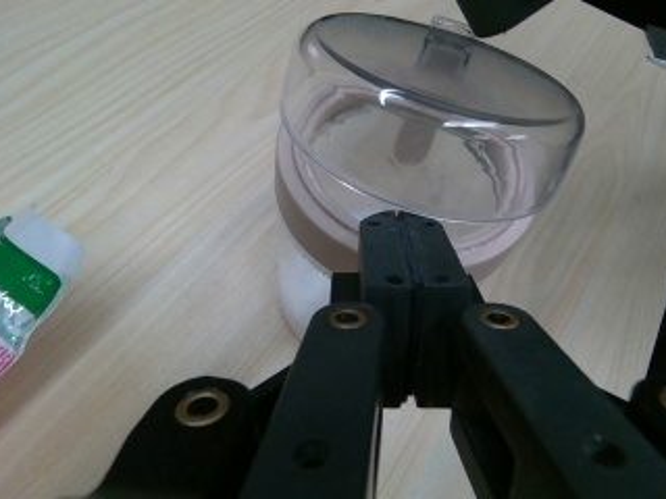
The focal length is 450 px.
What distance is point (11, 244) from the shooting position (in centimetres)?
13.7

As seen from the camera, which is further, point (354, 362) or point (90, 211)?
point (90, 211)

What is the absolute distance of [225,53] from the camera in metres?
0.289

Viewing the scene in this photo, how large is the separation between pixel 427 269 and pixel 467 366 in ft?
0.070

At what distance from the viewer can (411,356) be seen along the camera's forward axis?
8.6 cm

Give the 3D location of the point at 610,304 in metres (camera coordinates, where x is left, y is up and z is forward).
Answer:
(-0.142, -0.028, 0.220)

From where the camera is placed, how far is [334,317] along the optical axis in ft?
0.250

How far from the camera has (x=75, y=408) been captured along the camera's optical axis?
0.577ft

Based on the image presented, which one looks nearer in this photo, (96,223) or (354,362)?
(354,362)

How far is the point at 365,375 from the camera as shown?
0.062m

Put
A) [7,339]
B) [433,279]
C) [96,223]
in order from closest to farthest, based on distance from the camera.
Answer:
1. [433,279]
2. [7,339]
3. [96,223]

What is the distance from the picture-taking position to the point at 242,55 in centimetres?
29.0

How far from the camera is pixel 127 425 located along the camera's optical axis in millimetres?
175

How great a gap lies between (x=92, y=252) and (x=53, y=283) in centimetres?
8.7

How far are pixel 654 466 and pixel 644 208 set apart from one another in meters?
0.267

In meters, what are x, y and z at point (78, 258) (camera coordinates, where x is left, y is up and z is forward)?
(0.069, -0.003, 0.128)
